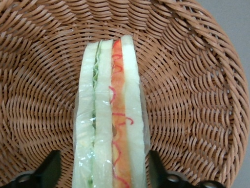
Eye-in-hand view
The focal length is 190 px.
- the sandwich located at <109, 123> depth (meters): 0.135
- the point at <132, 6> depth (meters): 0.175
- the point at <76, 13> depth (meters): 0.189
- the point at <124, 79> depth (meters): 0.154
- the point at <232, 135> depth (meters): 0.179
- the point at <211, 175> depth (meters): 0.195
